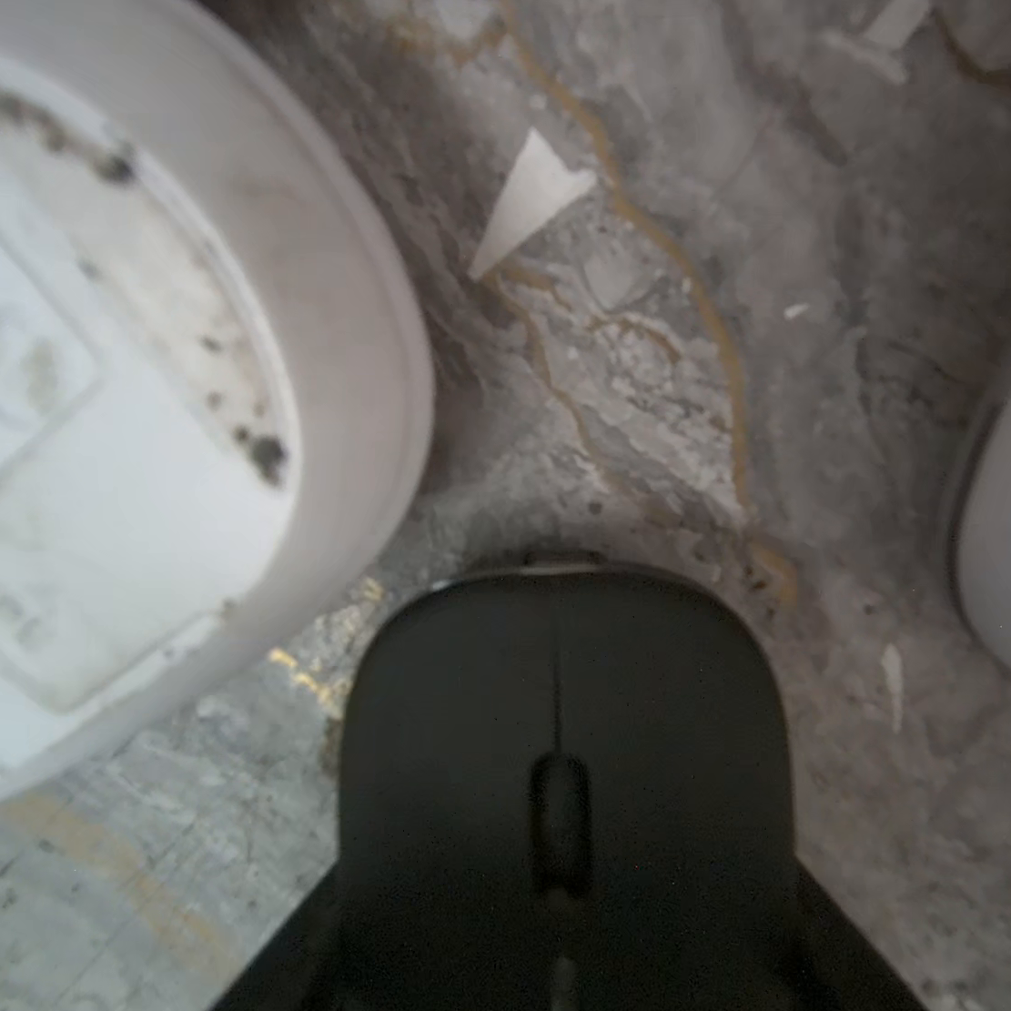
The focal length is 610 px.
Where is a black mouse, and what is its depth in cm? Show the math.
Location: (568, 866)
Edges: (339, 825), (793, 825)
Size in the image = 793 - 339 = 454 px
Physical size ≈ 5.2 cm
Distance = focal length × physical size / size in the image = 610 × 5.2 / 454 = 7.0 cm
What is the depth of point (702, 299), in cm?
8.3
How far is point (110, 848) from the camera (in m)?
0.10
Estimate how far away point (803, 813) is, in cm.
9.9
